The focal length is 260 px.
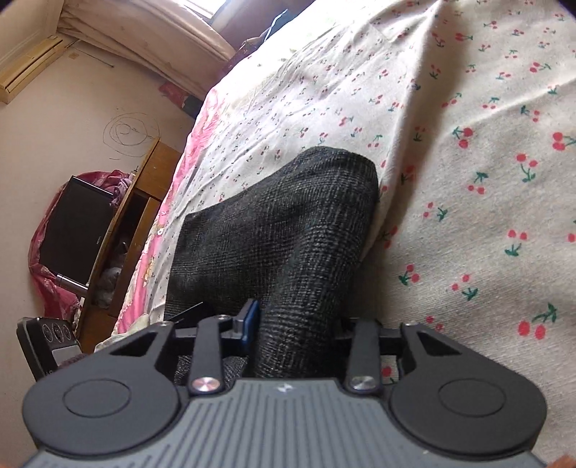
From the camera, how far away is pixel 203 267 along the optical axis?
8.22 inches

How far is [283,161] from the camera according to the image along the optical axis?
0.29m

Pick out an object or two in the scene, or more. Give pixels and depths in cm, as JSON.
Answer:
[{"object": "pants", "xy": [281, 223], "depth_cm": 14.7}, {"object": "wooden cabinet", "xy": [133, 216], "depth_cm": 124.9}, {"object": "black screen", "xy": [79, 223], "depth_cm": 125.5}]

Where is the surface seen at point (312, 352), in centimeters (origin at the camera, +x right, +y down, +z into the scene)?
(1.1, 4.2, 9.6)

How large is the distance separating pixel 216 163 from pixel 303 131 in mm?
236

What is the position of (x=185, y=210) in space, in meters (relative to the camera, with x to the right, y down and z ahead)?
(-0.185, -0.059, 0.482)

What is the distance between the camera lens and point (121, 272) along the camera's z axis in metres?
1.06

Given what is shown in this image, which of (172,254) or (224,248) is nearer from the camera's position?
(224,248)

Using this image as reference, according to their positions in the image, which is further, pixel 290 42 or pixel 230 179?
pixel 290 42

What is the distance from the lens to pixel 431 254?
0.12 meters

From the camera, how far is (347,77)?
0.26 m

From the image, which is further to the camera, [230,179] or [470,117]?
[230,179]

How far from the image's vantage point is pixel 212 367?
0.205ft

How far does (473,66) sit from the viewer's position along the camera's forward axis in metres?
0.13

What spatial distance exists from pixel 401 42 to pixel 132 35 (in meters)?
2.46

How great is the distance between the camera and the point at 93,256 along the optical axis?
1260 millimetres

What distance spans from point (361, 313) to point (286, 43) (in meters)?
0.67

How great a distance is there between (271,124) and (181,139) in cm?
204.1
